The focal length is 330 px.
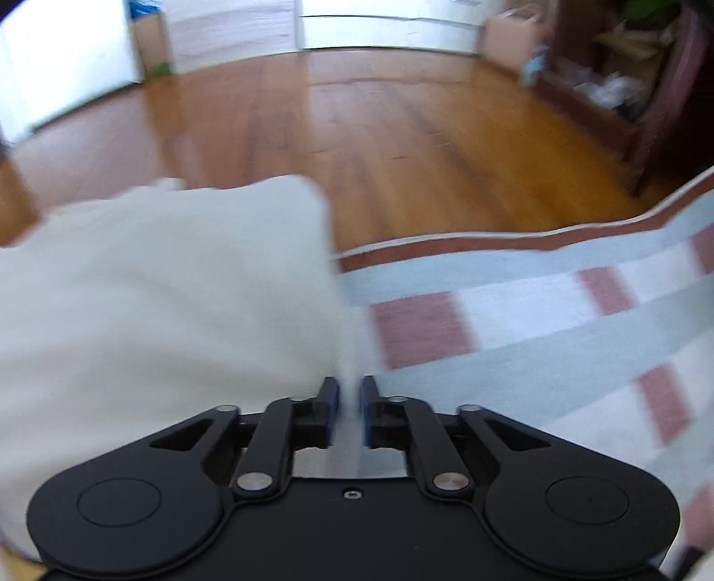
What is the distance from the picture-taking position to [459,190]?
376 millimetres

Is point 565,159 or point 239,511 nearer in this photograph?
point 239,511

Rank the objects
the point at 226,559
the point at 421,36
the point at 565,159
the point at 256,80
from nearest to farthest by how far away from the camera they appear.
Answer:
1. the point at 226,559
2. the point at 565,159
3. the point at 256,80
4. the point at 421,36

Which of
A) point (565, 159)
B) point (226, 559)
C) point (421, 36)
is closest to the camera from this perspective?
point (226, 559)

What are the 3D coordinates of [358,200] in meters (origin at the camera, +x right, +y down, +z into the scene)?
(0.010, -0.118, 0.352)

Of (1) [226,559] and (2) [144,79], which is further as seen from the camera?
(2) [144,79]

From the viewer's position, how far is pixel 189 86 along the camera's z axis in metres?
0.684

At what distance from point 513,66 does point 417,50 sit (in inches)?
14.19

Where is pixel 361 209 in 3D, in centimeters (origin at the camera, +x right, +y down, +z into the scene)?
(1.3, -10.6, 34.4)

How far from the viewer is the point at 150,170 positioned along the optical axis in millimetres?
405

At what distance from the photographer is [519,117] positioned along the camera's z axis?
1.904 ft

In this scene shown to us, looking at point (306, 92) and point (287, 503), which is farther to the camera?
point (306, 92)

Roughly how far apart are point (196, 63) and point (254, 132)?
0.699 meters

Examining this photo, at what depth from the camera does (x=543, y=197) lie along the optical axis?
0.387 metres

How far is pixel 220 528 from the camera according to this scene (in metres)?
0.043

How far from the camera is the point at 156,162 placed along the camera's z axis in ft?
1.383

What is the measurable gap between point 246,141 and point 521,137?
49.2 cm

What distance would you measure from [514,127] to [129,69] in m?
1.212

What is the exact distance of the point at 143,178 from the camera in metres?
0.394

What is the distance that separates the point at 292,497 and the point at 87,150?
2.618 ft

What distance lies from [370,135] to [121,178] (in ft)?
1.300

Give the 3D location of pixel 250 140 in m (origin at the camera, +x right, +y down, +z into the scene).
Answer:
(-0.153, -0.258, 0.448)

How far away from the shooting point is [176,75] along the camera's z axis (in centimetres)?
79.0
